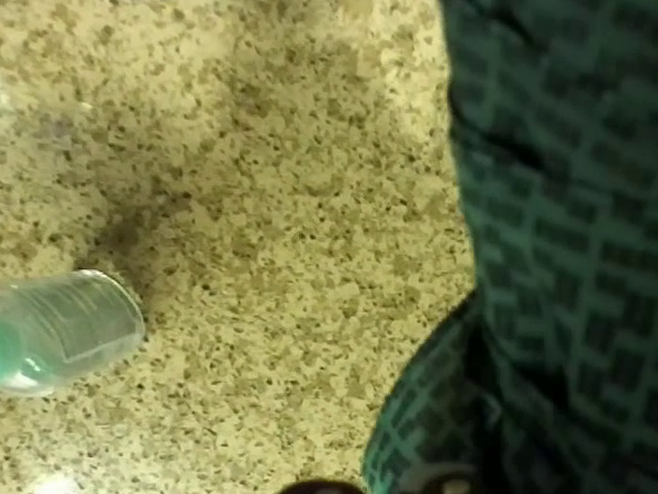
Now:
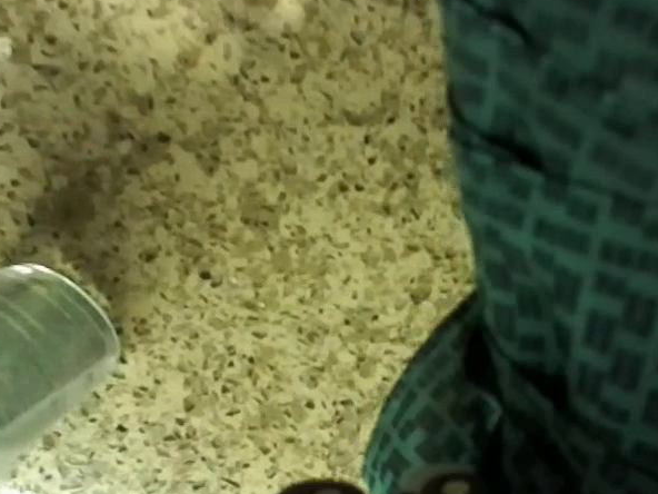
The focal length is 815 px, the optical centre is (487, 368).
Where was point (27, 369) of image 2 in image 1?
[85, 330]
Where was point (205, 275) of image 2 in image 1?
[205, 287]
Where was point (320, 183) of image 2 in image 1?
[287, 231]
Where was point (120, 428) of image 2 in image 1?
[139, 386]
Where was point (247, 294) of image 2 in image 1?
[232, 302]
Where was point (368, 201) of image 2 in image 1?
[319, 246]
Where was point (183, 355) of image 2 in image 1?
[186, 340]
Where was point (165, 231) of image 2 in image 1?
[182, 256]
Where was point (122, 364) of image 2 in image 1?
[145, 342]
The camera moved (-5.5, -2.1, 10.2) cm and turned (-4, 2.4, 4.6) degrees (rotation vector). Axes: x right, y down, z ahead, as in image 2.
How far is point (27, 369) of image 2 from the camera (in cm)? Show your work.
Same point in image 1: (85, 330)
Lens distortion: small
Without the rotation = (85, 330) rotated by (4, -2.4, -4.6) degrees = (36, 306)
Shift in y = 306 - 369 = -63 px
Pixels from centre = 306 - 368 = -62 px
Depth = (focal length * move down - pixels from centre * move ahead) / shift = (815 * (-2.1) - (-62) * 10.2) / (-63) = (-1711.5 - (-632.4)) / (-63) = -1079.1 / (-63) = 17.1 cm
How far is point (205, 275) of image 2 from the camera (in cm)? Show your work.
Same point in image 1: (205, 287)
Lens distortion: small
Without the rotation = (205, 287) rotated by (4, -2.4, -4.6) degrees = (156, 252)
Shift in x = 156 - 205 = -49 px
Pixels from centre = 156 - 487 = -331 px
Depth = (focal length * move right - pixels from centre * move ahead) / shift = (815 * (-5.5) - (-331) * 10.2) / (-49) = (-4482.5 - (-3376.2)) / (-49) = -1106.3 / (-49) = 22.6 cm
